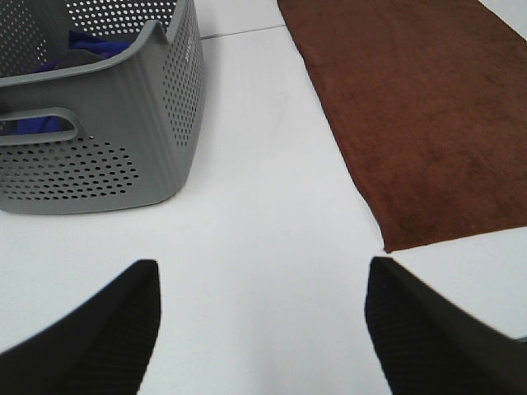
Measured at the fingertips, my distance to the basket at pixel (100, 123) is 29.0 centimetres.
